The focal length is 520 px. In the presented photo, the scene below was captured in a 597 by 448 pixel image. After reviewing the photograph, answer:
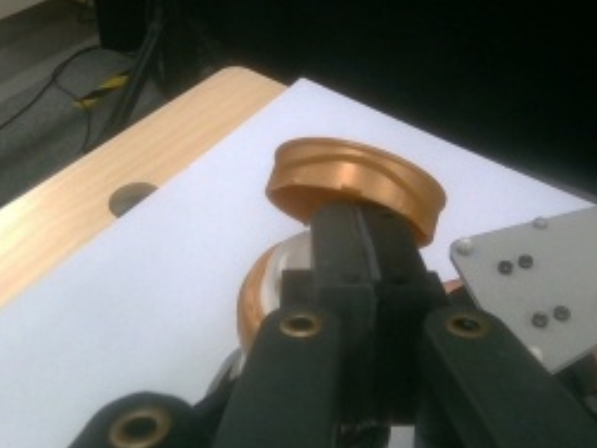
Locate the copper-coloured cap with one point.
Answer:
(356, 181)

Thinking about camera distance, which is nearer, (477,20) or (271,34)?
(477,20)

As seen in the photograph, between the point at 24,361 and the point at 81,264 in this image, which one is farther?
the point at 81,264

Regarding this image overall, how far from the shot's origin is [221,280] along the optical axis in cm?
40.4

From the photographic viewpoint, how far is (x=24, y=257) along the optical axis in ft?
1.39

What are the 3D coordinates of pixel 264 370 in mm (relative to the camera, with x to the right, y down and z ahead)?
(-4, 18, 63)

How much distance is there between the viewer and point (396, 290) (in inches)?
3.21

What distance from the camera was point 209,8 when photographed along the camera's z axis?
1308 millimetres

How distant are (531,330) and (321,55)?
1.09 meters

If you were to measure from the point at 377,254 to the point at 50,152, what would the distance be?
154.8cm

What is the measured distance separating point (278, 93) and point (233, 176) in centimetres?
18.0

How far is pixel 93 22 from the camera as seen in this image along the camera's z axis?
6.386 feet

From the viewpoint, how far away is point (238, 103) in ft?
1.97

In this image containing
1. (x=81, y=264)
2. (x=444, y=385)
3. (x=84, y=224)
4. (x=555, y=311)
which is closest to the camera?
(x=444, y=385)

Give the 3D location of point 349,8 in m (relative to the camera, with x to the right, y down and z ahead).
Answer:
(0.105, -0.445, 1.048)

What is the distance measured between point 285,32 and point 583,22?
0.62 m

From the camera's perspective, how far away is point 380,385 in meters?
0.08

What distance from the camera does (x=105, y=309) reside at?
375mm
